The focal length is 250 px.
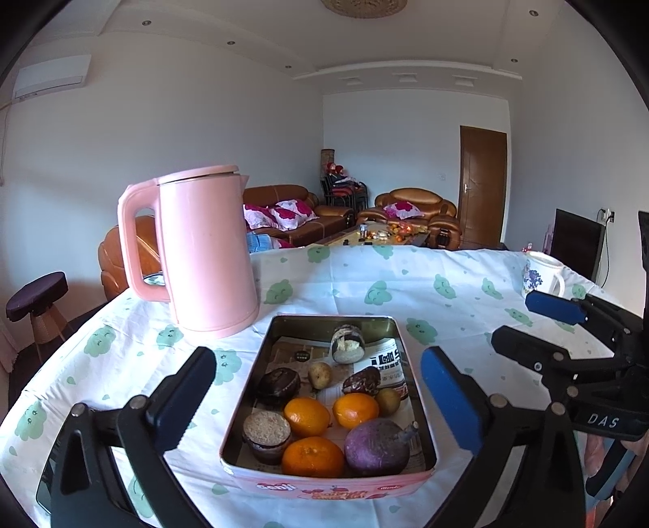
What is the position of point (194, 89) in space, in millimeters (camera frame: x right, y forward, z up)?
(-1375, 1913, 2108)

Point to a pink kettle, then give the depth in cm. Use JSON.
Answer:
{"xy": [207, 252], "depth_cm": 28.8}

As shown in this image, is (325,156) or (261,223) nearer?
(261,223)

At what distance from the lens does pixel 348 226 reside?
3535 millimetres

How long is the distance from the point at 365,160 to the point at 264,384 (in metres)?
4.59

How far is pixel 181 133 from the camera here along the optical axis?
2006mm

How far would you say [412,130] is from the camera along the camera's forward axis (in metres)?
3.54

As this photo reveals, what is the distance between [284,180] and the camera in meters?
3.63

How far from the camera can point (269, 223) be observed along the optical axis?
95.19 inches

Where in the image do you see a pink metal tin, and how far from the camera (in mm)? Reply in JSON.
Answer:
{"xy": [284, 485], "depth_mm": 118}

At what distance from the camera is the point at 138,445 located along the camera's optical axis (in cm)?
4.3

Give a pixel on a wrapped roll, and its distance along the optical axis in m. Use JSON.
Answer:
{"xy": [347, 345], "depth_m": 0.260}

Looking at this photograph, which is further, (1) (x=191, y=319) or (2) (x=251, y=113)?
(2) (x=251, y=113)

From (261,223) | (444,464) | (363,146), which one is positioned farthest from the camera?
(363,146)

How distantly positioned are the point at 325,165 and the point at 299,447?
15.694 ft

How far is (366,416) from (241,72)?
372.9 centimetres

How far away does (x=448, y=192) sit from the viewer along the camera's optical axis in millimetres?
3623

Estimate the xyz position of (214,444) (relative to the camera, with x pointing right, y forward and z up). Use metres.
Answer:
(-0.091, 0.170, -0.148)

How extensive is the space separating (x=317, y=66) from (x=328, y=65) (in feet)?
0.57

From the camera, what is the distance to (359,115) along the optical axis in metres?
3.86

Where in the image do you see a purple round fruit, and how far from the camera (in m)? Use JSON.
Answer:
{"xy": [377, 447], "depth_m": 0.134}
